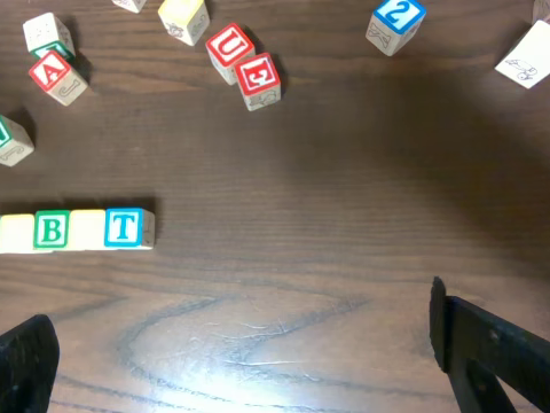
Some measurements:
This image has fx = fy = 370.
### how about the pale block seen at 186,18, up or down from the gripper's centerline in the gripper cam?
up

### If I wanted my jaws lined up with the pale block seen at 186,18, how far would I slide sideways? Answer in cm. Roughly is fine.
4 cm to the left

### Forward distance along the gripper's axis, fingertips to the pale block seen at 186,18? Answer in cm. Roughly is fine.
27 cm

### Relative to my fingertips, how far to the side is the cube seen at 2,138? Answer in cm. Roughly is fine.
20 cm to the left

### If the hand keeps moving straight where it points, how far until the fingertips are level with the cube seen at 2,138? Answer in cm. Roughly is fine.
23 cm

